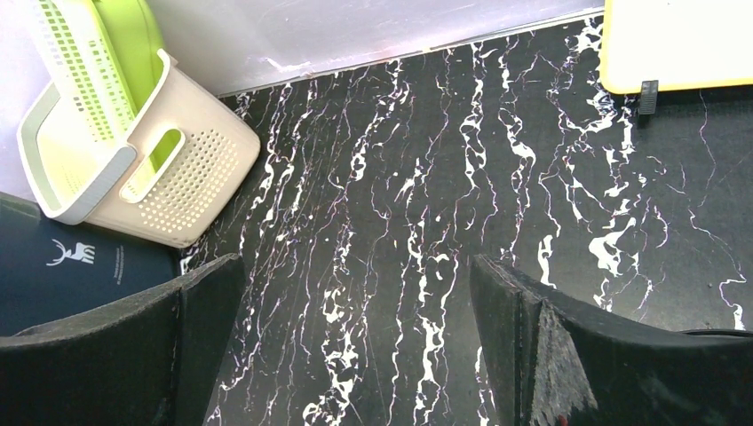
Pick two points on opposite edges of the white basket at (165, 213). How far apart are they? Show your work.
True size: about 24.5 cm
Edges: (67, 223), (195, 82)
Apparent size = sqrt((195 - 67)^2 + (223 - 82)^2) = 190 px
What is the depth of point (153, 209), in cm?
54.9
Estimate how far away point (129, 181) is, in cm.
50.8
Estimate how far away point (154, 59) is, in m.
0.517
